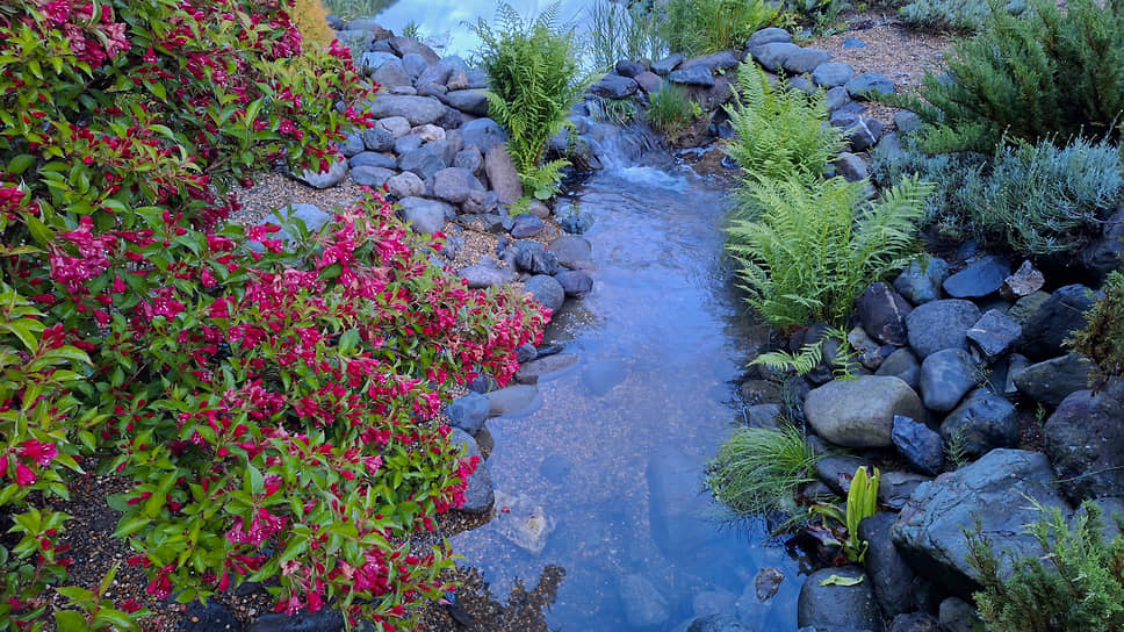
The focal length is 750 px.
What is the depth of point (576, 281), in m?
6.037
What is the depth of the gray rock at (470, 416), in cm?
444.9
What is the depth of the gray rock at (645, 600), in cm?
353.9
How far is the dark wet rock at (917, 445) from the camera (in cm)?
369.7
